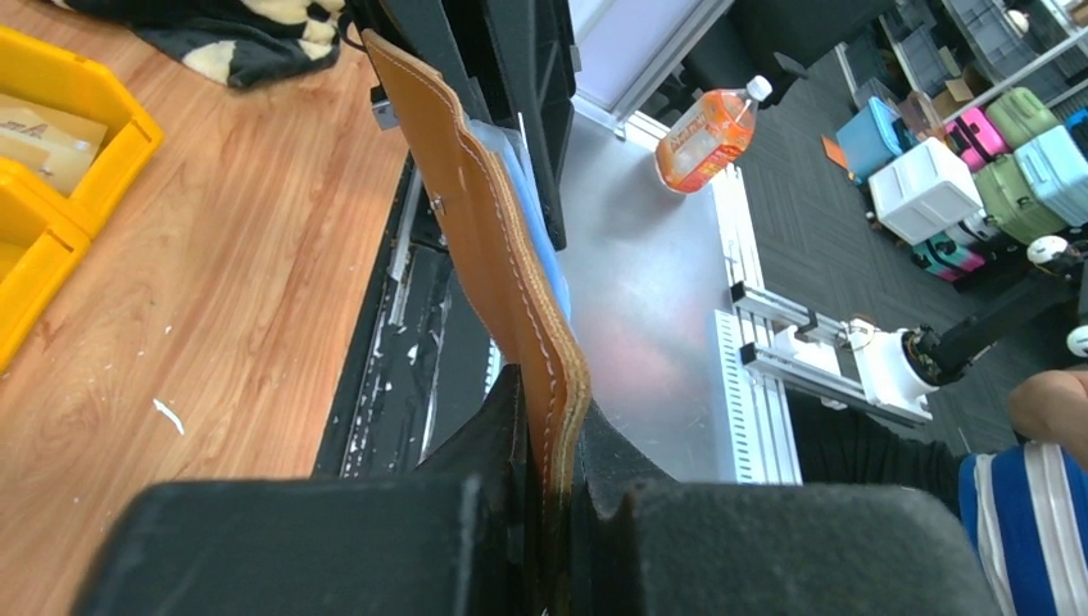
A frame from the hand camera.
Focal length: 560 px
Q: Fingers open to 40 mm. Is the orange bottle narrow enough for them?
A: No.
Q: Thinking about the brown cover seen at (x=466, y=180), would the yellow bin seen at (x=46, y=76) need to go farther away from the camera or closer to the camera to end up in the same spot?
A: Closer.
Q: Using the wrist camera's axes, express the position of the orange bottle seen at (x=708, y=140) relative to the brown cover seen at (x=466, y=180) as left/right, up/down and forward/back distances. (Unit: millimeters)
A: 248 mm right; 228 mm up; 702 mm forward.
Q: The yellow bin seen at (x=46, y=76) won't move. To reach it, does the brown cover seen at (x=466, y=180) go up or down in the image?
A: Up.
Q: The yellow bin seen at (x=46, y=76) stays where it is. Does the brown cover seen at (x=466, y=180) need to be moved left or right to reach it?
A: Left.
